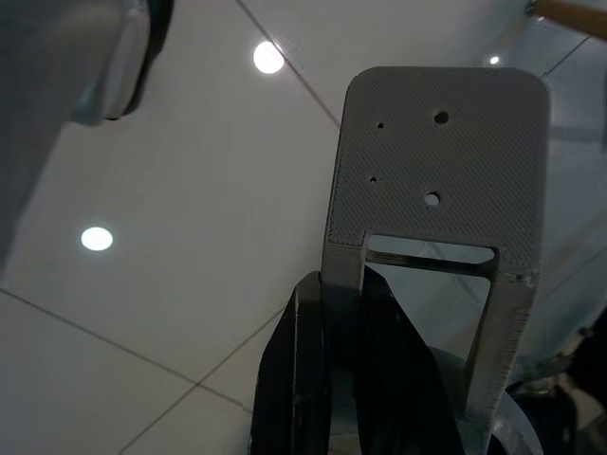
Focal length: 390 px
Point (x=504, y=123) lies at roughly 3.5 in from the camera.
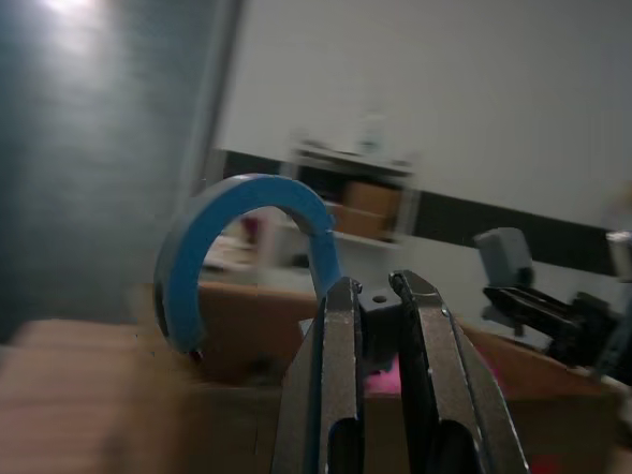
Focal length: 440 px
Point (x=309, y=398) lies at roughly 2.7 in from the camera.
